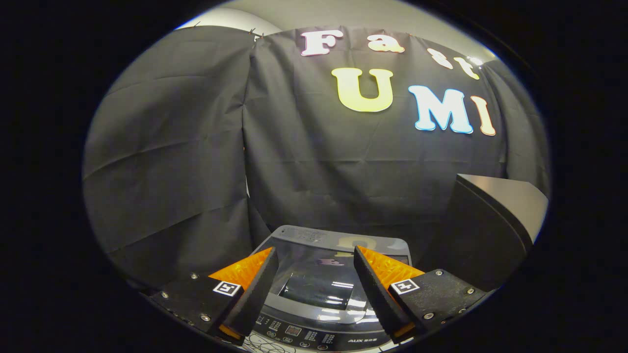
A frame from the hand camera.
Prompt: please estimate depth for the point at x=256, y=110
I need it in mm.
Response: Around 702 mm.

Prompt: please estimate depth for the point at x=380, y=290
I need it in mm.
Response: Around 70 mm.

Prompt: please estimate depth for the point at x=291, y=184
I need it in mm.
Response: Around 799 mm.

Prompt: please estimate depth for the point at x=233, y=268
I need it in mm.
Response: Around 95 mm.

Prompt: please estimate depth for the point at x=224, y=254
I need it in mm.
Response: Around 666 mm.

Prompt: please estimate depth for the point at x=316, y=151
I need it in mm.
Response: Around 770 mm.

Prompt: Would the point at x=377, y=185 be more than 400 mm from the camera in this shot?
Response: Yes.

